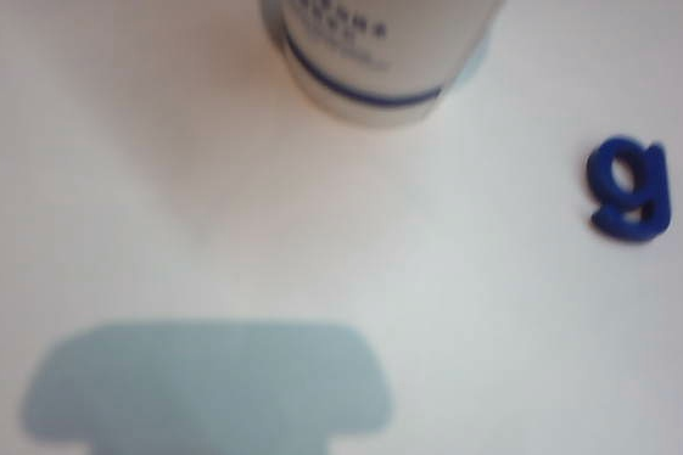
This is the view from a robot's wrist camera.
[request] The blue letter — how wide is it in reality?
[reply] 2.2 cm.
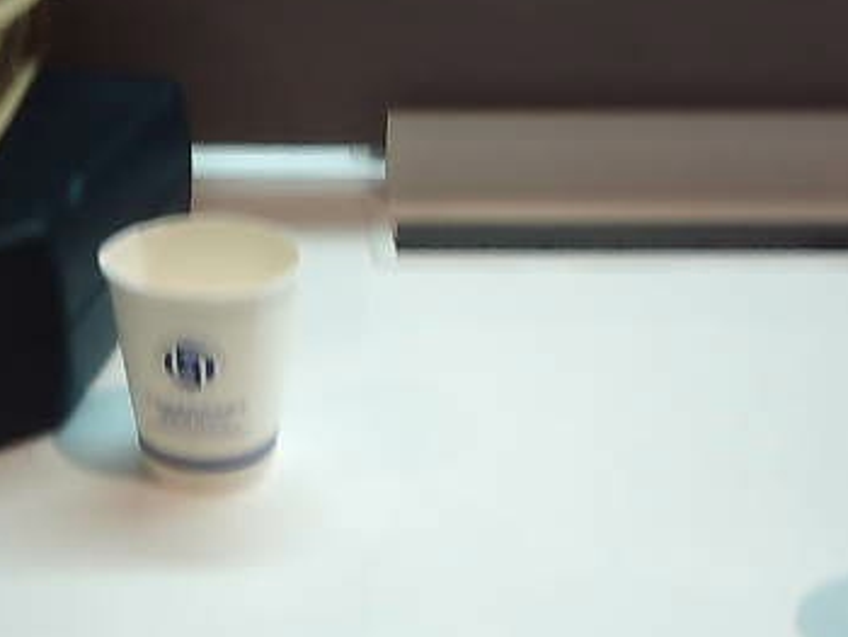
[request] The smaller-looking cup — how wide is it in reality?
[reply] 5.9 cm.
